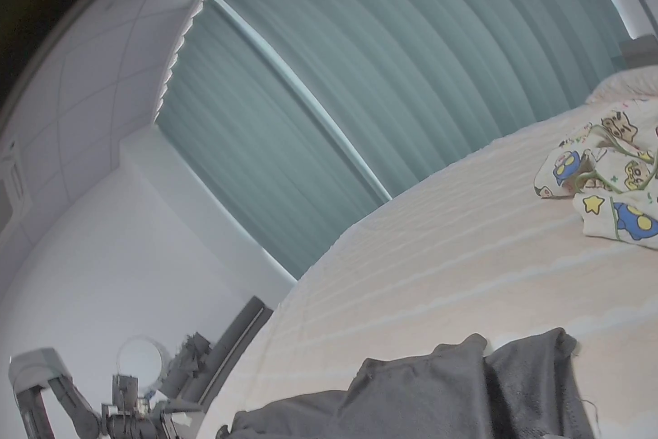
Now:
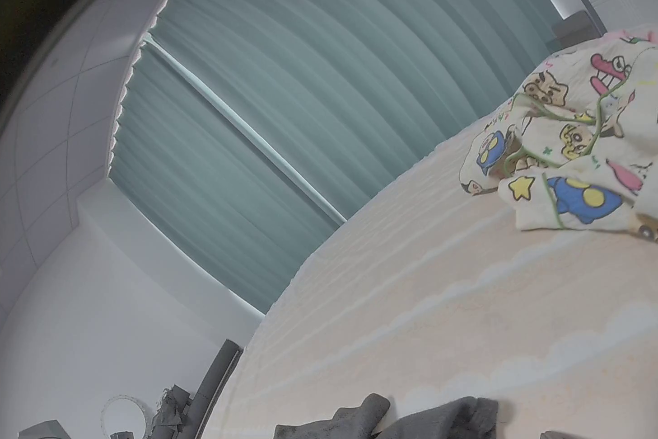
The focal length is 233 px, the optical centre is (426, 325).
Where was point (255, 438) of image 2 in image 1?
[310, 380]
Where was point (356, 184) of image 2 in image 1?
[407, 164]
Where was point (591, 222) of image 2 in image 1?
[639, 239]
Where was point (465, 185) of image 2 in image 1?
[538, 189]
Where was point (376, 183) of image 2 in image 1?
[426, 167]
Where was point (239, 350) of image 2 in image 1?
[265, 308]
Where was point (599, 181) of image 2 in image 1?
[650, 213]
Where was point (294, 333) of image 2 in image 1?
[350, 293]
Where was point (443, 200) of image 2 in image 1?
[512, 197]
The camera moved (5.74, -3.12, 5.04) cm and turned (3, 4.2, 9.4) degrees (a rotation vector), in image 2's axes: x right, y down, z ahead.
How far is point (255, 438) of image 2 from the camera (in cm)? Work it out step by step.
Same point in image 1: (310, 380)
Lens distortion: too large to triangulate
Depth ~ 28.0 cm
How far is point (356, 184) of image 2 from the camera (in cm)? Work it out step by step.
Same point in image 1: (407, 164)
Lens distortion: too large to triangulate
Depth ~ 133.2 cm
